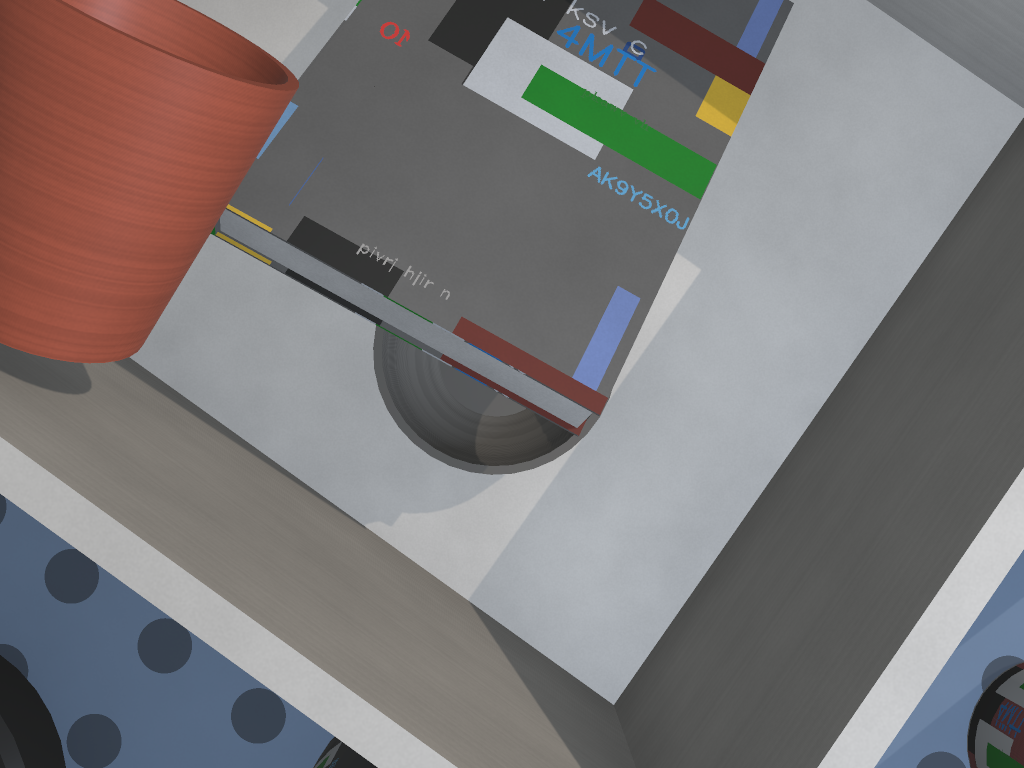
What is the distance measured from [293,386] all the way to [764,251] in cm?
19.0

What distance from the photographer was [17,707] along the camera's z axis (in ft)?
1.144

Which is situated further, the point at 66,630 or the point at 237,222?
the point at 66,630

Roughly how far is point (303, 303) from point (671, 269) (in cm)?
14.3

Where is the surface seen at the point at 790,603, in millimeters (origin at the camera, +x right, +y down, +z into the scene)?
(79, 62, 271)

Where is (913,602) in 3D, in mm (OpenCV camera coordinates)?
(87, 47, 208)

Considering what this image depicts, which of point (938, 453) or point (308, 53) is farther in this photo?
point (308, 53)

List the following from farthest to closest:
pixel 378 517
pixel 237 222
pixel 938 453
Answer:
pixel 378 517 → pixel 237 222 → pixel 938 453

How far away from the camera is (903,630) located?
0.670 ft

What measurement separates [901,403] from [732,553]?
0.295ft

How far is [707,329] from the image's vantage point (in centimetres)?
37.1

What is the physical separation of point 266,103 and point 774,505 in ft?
0.724

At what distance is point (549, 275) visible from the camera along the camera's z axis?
287 mm

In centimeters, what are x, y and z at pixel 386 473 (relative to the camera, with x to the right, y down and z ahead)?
(-4.8, 3.4, 36.9)

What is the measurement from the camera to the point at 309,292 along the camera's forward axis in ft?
1.221

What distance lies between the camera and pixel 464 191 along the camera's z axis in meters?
0.290

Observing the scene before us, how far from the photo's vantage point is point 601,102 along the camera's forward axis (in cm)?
31.5

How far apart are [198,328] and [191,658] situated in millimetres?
127

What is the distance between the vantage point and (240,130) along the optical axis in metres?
0.226

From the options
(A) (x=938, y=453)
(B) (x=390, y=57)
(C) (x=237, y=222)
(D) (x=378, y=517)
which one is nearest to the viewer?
(A) (x=938, y=453)

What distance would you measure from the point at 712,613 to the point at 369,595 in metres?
0.122

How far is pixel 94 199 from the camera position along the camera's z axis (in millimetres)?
218
